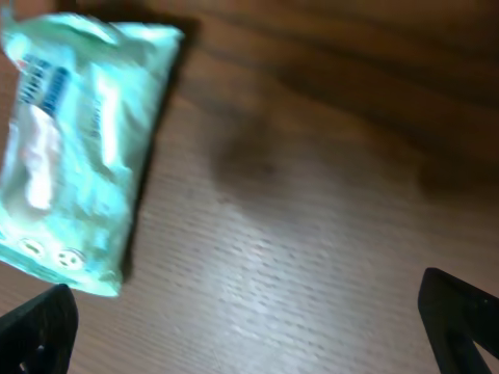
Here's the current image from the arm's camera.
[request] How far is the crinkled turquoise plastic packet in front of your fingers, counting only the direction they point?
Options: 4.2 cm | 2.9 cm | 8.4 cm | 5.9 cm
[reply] 4.2 cm
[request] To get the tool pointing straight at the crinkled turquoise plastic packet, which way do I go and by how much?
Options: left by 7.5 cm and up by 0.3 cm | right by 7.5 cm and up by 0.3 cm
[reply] left by 7.5 cm and up by 0.3 cm
